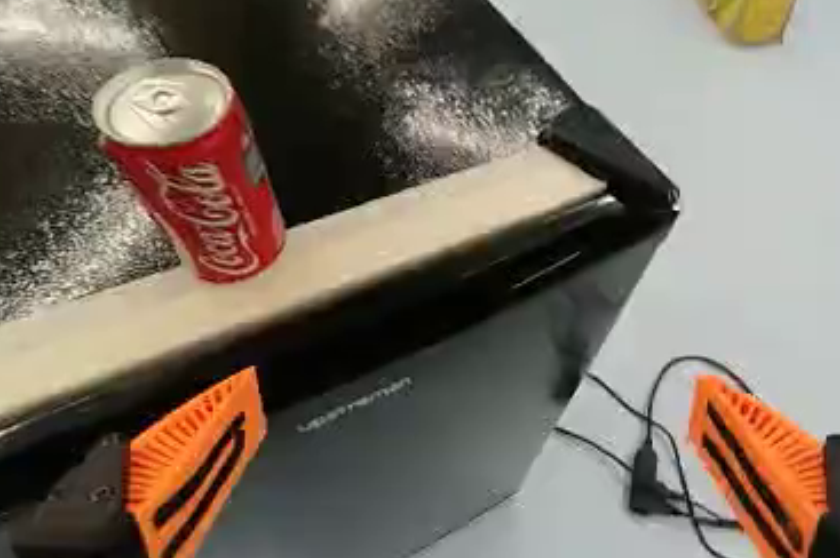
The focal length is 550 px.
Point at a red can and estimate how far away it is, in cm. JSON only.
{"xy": [168, 115], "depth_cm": 23.4}
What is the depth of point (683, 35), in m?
1.91
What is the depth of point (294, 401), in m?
0.30
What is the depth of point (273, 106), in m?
0.39
